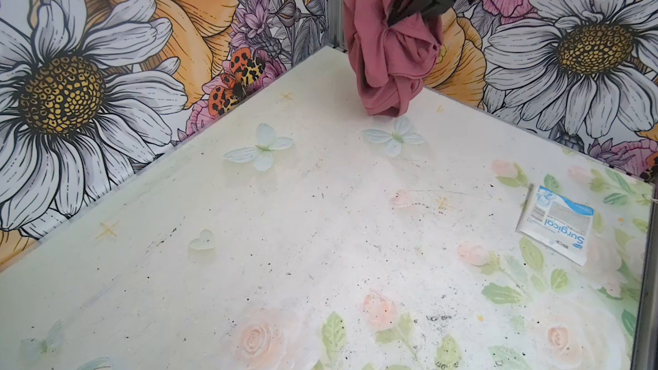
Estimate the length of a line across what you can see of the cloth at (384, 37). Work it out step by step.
True span ≈ 14.2 cm
Opposite edges: (347, 45), (440, 27)
Span in the image = √((440 − 347)² + (45 − 27)²) = 95 px
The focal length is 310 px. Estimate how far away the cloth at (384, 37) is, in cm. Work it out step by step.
Depth = focal length × true span / span in the image = 310 × 14.2 / 95 = 46.3 cm
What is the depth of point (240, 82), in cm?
62.0
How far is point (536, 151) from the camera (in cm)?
57.3
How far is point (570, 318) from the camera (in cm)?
40.1
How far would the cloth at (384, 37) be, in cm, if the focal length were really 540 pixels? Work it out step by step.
Depth = focal length × true span / span in the image = 540 × 14.2 / 95 = 80.7 cm
